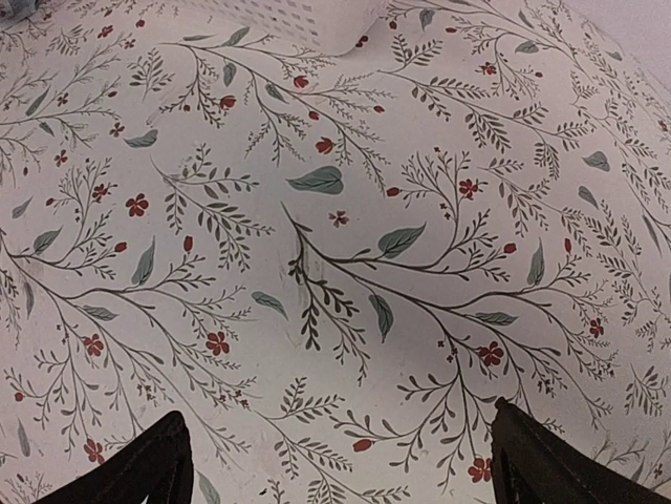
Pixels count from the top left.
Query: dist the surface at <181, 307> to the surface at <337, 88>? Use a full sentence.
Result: Going straight from the surface at <181, 307> to the surface at <337, 88> covers 17.6 cm.
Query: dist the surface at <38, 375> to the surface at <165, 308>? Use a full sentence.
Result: Going straight from the surface at <38, 375> to the surface at <165, 308> covers 12.1 cm.
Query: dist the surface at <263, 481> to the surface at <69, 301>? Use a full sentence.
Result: Going straight from the surface at <263, 481> to the surface at <69, 301> covers 17.1 cm.
